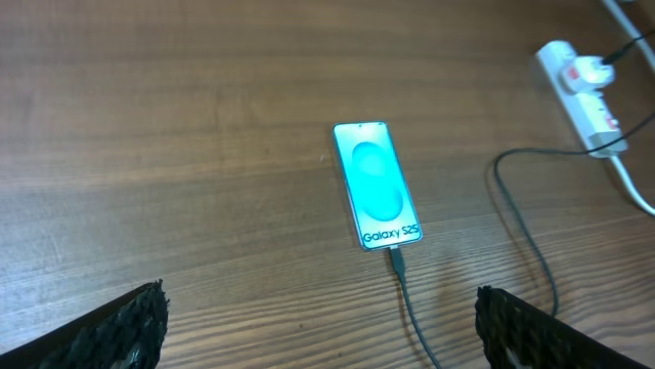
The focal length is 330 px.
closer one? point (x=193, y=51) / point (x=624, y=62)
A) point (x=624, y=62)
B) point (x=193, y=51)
B
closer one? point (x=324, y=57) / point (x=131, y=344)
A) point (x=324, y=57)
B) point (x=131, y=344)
B
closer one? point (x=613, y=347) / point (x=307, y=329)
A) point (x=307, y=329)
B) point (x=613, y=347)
A
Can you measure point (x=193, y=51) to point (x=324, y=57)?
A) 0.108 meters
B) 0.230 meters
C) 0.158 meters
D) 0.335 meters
C
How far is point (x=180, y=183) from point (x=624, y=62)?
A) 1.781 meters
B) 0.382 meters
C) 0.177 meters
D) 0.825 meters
D
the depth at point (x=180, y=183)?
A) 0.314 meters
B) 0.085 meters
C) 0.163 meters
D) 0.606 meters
A
